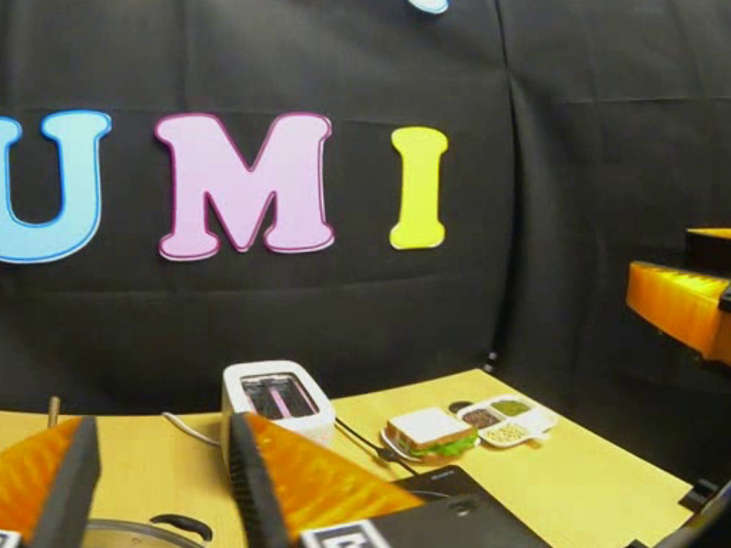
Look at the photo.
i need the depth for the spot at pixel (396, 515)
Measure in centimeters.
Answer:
approx. 8.1 cm
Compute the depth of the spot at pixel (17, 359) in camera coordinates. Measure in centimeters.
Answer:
approx. 70.0 cm
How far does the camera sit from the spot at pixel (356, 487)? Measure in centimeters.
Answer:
approx. 10.1 cm
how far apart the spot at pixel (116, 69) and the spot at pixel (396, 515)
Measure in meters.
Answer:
approx. 0.890 m
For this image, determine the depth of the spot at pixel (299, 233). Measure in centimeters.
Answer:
approx. 93.3 cm
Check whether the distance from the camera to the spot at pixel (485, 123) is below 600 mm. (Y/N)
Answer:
N
